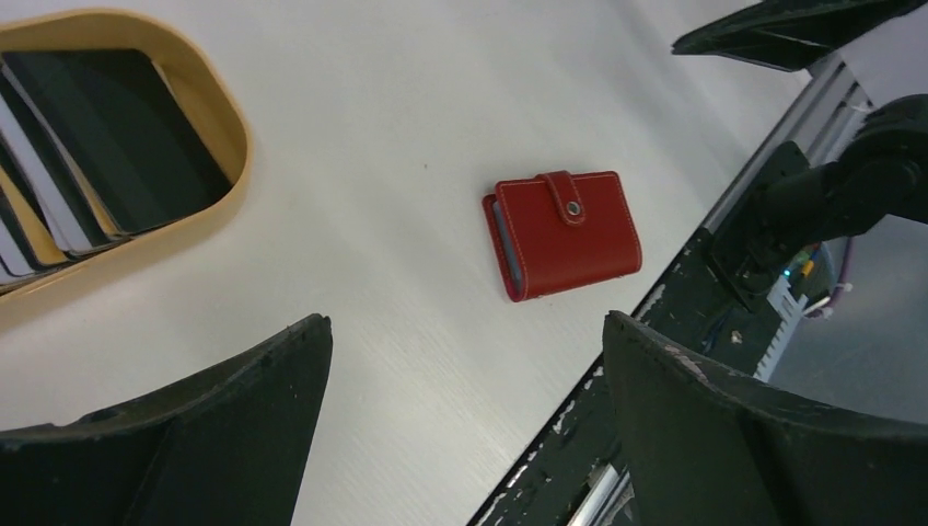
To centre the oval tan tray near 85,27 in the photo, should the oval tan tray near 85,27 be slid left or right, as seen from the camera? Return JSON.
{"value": "right"}
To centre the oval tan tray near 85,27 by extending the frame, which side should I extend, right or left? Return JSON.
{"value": "left"}
